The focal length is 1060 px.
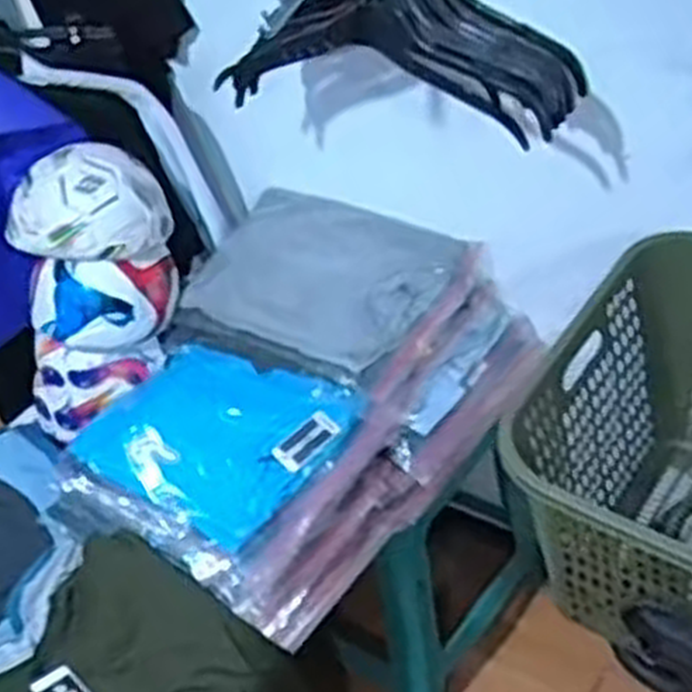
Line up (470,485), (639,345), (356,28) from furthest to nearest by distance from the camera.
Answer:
(470,485) → (639,345) → (356,28)

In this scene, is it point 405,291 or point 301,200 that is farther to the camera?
point 301,200

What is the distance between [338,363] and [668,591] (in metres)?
0.505

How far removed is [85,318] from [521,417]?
61.5 centimetres

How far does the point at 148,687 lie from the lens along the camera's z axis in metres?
1.245

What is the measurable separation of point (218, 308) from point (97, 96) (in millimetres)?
331

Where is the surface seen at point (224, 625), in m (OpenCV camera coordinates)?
(-0.147, 0.336, 1.265)

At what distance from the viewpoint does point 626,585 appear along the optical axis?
106.1 cm

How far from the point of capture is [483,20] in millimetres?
1161

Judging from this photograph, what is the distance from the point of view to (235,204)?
1.640 metres

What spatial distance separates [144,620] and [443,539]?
0.697m

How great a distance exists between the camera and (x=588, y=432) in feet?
3.925

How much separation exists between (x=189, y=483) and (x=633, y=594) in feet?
1.792

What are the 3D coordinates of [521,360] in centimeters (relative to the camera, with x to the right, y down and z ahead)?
(23.2, 2.0, 142.2)

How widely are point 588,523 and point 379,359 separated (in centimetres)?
38.7

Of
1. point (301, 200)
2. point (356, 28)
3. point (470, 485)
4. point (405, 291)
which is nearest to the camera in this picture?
point (356, 28)

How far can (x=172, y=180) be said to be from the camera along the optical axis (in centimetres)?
150.9

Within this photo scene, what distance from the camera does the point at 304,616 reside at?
1.307 m

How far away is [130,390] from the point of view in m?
1.458

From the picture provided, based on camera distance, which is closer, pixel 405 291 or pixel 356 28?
pixel 356 28

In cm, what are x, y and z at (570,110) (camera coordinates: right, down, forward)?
(24.3, -25.6, 117.1)

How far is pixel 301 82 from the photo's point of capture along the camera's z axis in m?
1.421
